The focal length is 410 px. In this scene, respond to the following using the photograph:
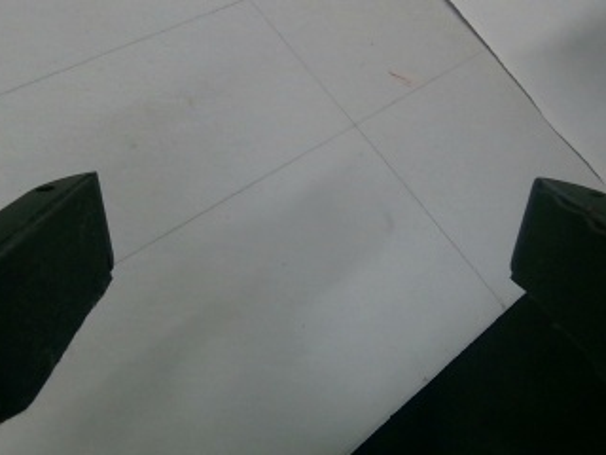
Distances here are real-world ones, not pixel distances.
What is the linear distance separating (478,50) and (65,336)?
248mm

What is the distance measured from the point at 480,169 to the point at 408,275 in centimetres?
7.1

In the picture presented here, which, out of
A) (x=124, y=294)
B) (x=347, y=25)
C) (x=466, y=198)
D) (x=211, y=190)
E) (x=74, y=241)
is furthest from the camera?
(x=347, y=25)

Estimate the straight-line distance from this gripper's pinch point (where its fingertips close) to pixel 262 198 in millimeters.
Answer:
72

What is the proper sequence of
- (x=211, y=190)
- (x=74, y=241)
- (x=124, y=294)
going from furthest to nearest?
(x=211, y=190), (x=124, y=294), (x=74, y=241)

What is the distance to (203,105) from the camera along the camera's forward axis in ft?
0.62

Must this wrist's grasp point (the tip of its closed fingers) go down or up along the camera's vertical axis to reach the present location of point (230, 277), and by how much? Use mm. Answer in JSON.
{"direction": "down", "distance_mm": 25}

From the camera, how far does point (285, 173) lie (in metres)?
0.18

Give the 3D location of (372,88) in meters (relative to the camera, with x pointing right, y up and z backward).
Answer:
(0.035, 0.071, -0.212)

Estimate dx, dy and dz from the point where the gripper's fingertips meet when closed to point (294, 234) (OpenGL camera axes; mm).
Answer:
(-3, -7, -67)

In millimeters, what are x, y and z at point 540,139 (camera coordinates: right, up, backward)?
(125, 46, -221)

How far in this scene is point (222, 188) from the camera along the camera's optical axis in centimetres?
17.6

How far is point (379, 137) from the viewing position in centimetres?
20.1

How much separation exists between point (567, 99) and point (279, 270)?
19.2 cm

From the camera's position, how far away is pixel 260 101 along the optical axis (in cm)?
19.5

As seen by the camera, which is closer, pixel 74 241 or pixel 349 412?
pixel 74 241

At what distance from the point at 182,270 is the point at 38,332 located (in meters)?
0.10

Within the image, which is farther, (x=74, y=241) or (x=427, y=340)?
(x=427, y=340)

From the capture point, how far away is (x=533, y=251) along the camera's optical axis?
85mm

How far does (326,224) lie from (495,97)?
125 mm

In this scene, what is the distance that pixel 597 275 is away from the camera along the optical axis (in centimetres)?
7.0

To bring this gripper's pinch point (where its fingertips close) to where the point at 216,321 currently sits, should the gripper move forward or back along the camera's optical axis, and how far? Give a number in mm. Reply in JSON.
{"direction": "forward", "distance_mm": 48}

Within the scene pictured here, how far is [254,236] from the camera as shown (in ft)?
0.56

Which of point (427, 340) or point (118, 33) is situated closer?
point (427, 340)

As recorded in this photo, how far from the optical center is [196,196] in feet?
0.56

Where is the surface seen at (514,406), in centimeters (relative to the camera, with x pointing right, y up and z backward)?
(8.5, -7.2, -16.9)

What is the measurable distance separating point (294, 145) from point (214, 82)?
0.161 feet
